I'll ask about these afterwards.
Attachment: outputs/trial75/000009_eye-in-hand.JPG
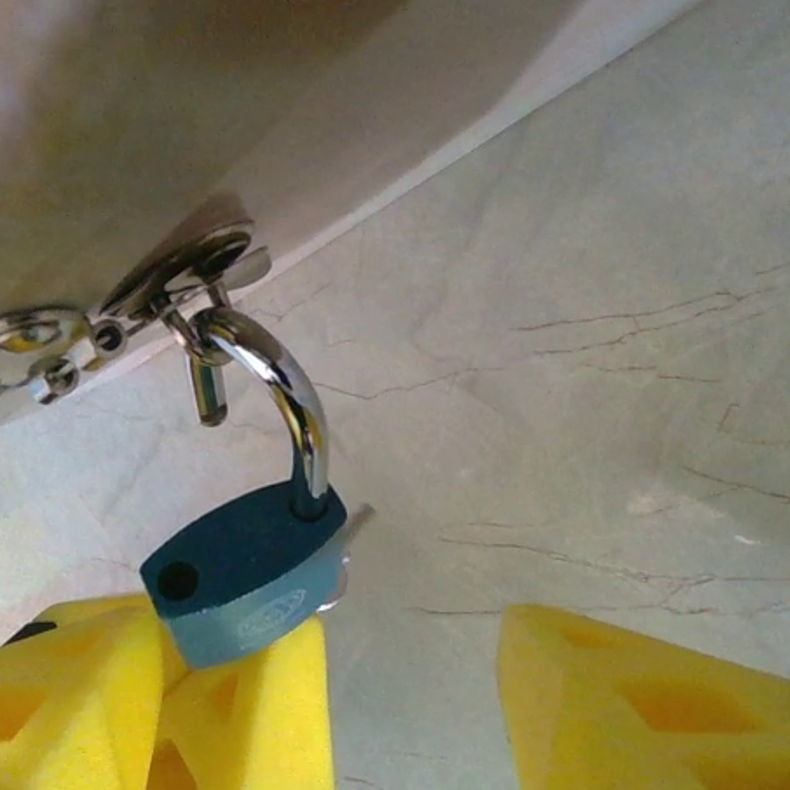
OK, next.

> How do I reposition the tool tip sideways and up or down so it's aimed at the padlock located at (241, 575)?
Left by 10mm, up by 20mm
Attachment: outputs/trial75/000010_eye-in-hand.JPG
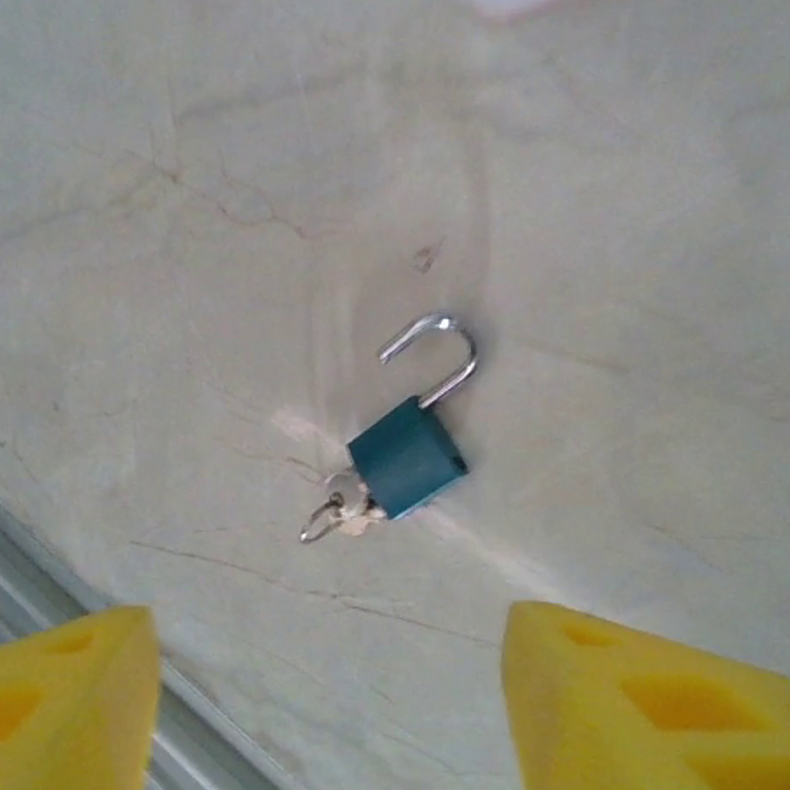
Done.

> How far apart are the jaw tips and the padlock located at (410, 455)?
86mm
